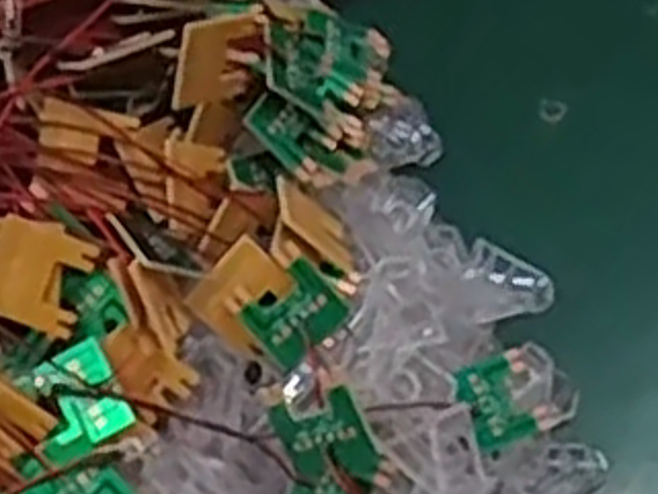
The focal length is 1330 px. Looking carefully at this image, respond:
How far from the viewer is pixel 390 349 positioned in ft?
1.21

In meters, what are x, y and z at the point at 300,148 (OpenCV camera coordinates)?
(-0.008, -0.028, 0.379)

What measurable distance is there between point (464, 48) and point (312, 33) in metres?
0.13

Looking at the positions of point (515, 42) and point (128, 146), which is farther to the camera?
point (515, 42)

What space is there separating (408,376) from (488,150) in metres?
0.14

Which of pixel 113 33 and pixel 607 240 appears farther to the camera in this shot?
pixel 607 240

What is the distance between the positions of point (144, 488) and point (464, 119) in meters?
0.21

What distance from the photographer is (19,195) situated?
0.33 metres

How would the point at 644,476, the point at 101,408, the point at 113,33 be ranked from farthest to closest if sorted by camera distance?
1. the point at 644,476
2. the point at 113,33
3. the point at 101,408

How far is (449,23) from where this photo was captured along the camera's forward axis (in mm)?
520

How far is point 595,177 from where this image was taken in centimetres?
48.0

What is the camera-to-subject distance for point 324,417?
338mm

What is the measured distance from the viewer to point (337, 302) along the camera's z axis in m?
0.36

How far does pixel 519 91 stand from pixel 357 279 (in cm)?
16.4

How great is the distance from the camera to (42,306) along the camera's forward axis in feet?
1.07

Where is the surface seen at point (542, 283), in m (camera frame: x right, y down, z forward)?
(0.063, 0.011, 0.406)

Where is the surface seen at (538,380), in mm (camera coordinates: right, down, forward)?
(61, 39, 396)

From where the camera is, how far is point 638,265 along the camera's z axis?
1.489 ft

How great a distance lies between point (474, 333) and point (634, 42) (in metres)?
0.17

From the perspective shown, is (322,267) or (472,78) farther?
(472,78)

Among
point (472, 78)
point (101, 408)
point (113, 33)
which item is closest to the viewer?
point (101, 408)

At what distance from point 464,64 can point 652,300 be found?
0.12 meters

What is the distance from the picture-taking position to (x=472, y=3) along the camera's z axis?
528 mm
